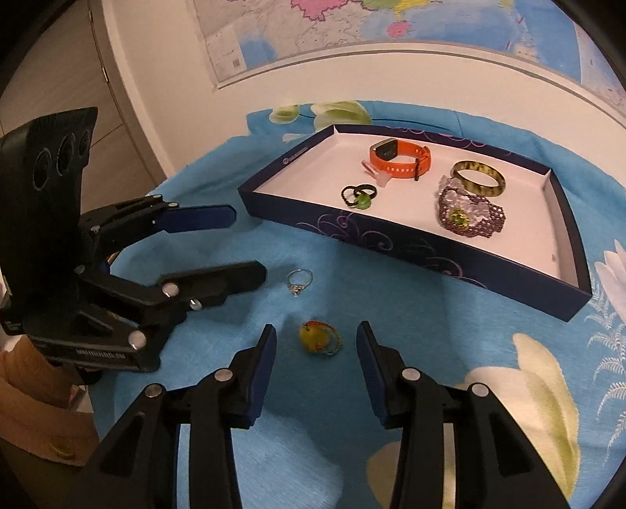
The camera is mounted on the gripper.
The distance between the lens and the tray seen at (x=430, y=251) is 135 millimeters.
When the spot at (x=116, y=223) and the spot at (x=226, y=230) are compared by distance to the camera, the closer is the spot at (x=116, y=223).
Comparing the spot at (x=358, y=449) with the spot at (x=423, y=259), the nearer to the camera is the spot at (x=358, y=449).
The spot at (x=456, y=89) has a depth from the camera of 224 millimeters.
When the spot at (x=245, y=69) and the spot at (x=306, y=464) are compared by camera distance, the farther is the spot at (x=245, y=69).
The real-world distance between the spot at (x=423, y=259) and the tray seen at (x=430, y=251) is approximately 10 millimeters.
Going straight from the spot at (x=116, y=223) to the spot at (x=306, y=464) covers 179 millimeters.
